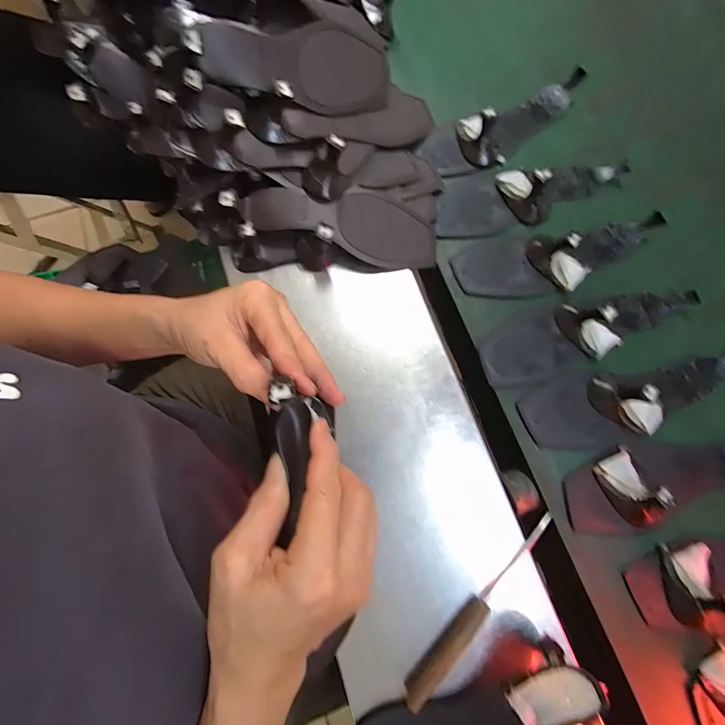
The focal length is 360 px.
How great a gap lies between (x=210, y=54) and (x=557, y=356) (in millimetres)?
455

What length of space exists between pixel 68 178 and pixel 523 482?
97.6 centimetres

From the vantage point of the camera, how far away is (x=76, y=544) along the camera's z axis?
0.602 feet

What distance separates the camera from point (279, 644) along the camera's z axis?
177mm

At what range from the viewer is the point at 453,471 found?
35.3cm

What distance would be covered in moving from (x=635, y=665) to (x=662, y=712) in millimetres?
40

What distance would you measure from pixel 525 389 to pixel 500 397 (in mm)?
29

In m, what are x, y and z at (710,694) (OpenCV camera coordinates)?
(0.309, 0.295, 0.323)

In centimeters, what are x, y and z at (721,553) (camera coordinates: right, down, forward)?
(34.3, 18.3, 34.8)

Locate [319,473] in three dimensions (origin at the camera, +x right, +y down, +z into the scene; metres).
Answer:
(-0.024, 0.063, 0.206)

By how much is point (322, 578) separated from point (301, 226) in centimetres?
32.7

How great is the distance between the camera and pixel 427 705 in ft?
1.014

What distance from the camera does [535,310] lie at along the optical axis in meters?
0.412

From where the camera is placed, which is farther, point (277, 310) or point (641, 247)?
point (641, 247)

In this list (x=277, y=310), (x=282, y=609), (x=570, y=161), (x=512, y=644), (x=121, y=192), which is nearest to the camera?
(x=282, y=609)

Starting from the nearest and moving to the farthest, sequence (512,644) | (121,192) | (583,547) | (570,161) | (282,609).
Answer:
(282,609) → (512,644) → (583,547) → (570,161) → (121,192)

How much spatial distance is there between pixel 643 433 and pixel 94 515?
0.469 metres

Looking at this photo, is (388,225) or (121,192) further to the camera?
(121,192)

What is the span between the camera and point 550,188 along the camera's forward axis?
44.5 cm

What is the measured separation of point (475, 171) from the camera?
456mm

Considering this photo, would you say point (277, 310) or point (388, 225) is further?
point (388, 225)

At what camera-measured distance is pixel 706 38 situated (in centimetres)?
49.3

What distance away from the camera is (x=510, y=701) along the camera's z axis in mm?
292
